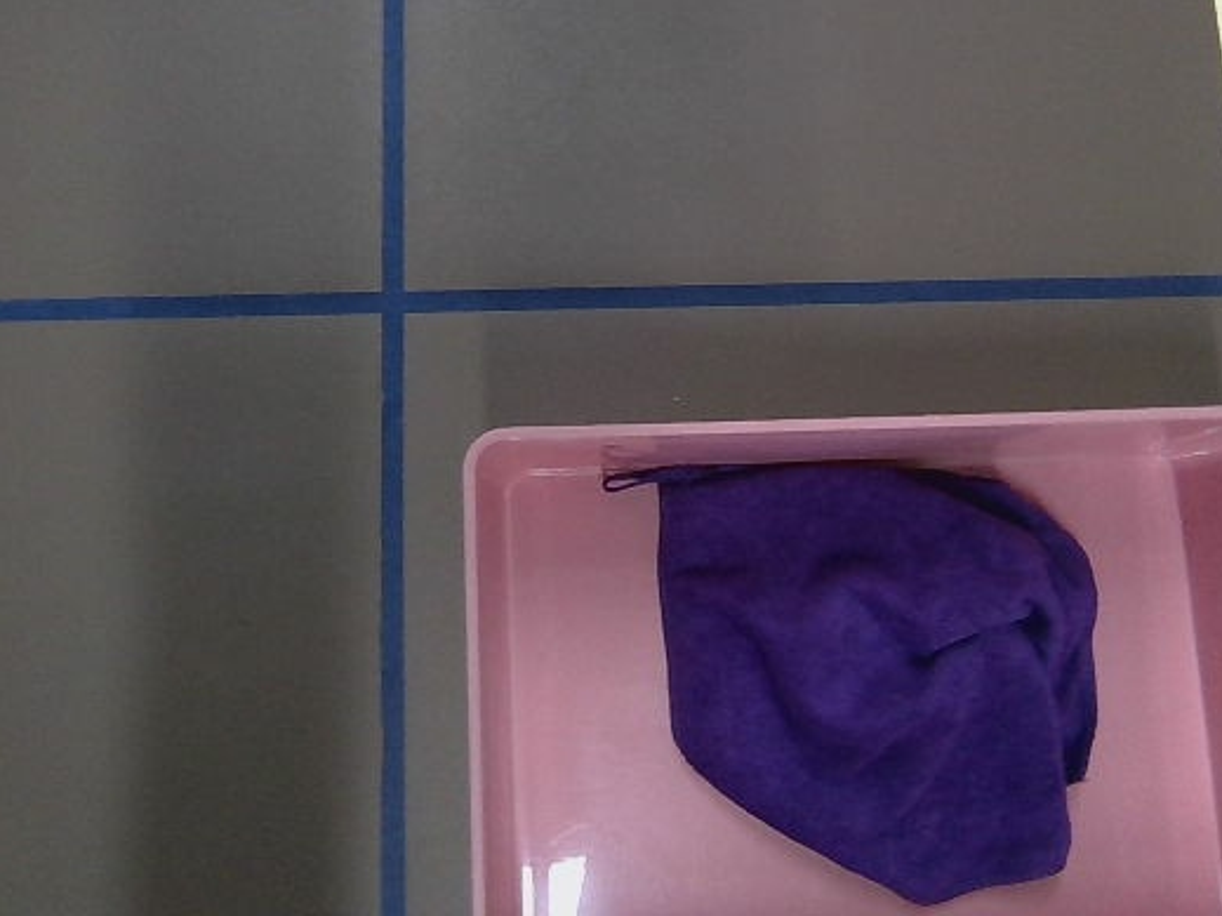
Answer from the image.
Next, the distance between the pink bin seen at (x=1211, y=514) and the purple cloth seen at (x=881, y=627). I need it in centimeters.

15.9 centimeters

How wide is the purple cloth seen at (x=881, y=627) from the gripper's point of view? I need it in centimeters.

18.3 centimeters

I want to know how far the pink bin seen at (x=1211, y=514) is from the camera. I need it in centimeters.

47.2 centimeters

